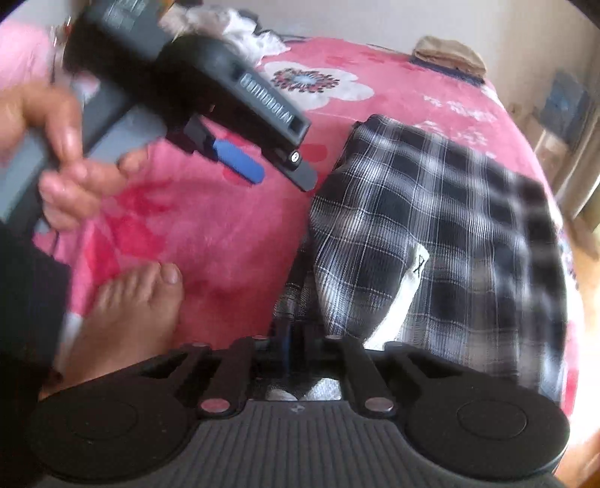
Operator: What's the range from the camera to the spot at x=245, y=242?
Robot: 23.1 centimetres
Operator: The spot at x=167, y=121 further away than the spot at x=460, y=283? (Y/N)
Robot: N
Operator: Looking at this photo, what's the depth of the spot at x=506, y=247?
Robot: 21.4 centimetres
Operator: What distance separates the spot at x=167, y=121 from the spot at x=460, y=283?
Robot: 23.1 centimetres
Operator: Give the depth of the spot at x=87, y=425 relative to the camera.
Robot: 4.0 centimetres
Operator: please estimate depth for the spot at x=474, y=224
Robot: 22.9 centimetres
Operator: Distance from camera to the spot at x=90, y=113: does it exceed 5 centimetres? (Y/N)
Robot: Y
